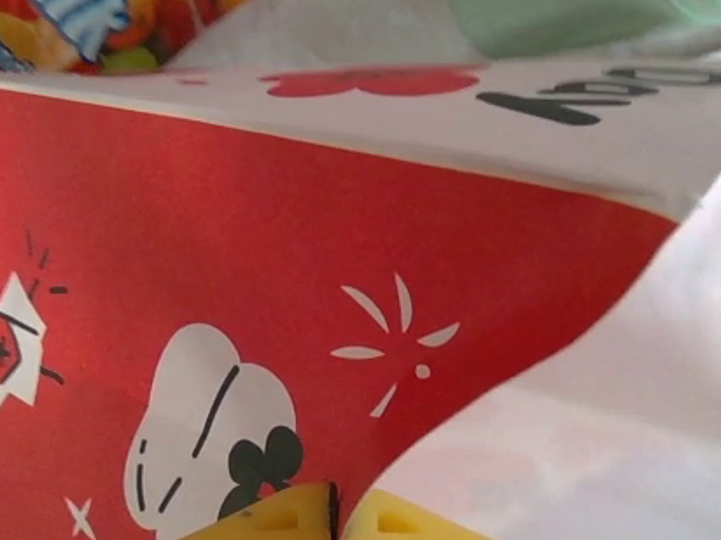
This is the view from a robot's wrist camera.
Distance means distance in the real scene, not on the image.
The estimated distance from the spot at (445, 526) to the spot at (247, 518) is 23 mm.
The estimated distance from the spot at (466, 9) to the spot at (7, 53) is 262 mm.
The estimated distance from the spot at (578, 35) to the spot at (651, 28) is 43 mm.
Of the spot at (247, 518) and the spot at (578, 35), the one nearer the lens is the spot at (247, 518).
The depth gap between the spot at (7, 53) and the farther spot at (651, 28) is 86 mm.
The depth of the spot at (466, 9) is 414 mm.
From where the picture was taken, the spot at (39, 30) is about 265 mm away.
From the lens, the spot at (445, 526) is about 79 mm away.
